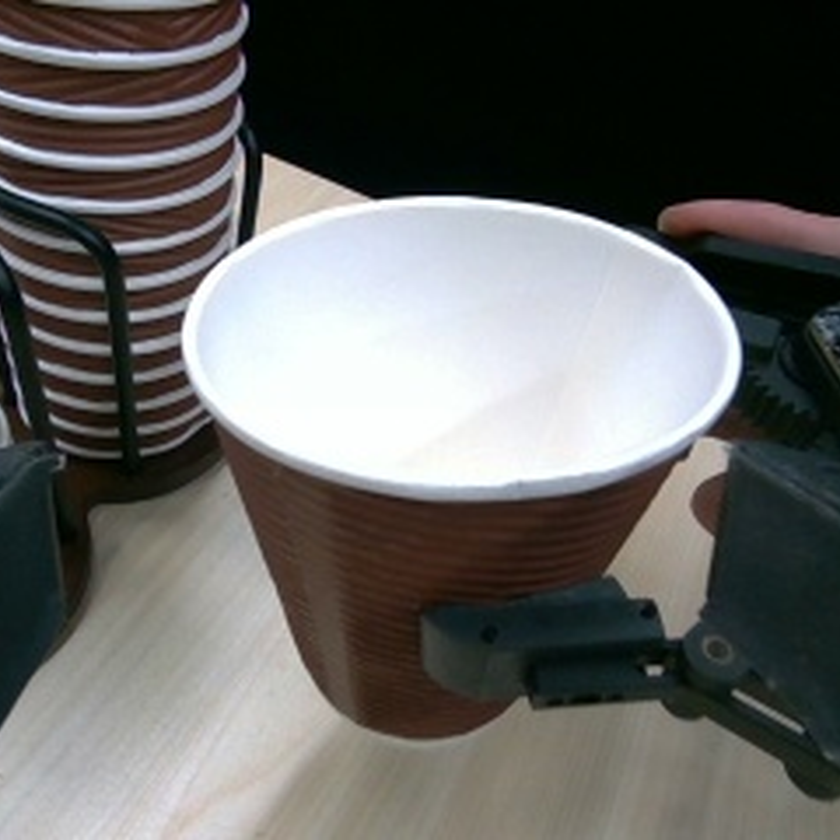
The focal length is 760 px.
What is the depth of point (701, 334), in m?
0.13
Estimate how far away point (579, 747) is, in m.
0.26
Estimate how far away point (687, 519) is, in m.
0.34
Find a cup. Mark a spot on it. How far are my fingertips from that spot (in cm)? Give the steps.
Where the fingertips would meet: pixel (389, 471), depth ≈ 11.4 cm
Cup: pixel (463, 358), depth ≈ 17.4 cm
Ahead = object depth - fingertip depth = 17.4 - 11.4 = 6.0 cm
Right of the fingertips ≈ 2.2 cm
Down from the fingertips ≈ -2.2 cm
Total distance = √(ahead² + right² + down²) = √(6.0² + 2.2² + (-2.2)²) = 6.8 cm
